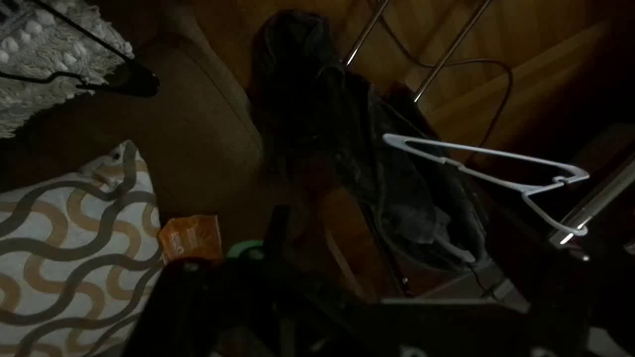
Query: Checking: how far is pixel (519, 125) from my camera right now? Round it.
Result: Approx. 142 centimetres
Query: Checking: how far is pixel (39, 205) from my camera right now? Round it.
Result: Approx. 62 centimetres
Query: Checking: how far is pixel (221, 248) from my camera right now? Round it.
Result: Approx. 88 centimetres
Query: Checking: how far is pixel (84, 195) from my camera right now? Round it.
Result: Approx. 66 centimetres
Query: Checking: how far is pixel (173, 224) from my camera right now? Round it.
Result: Approx. 80 centimetres
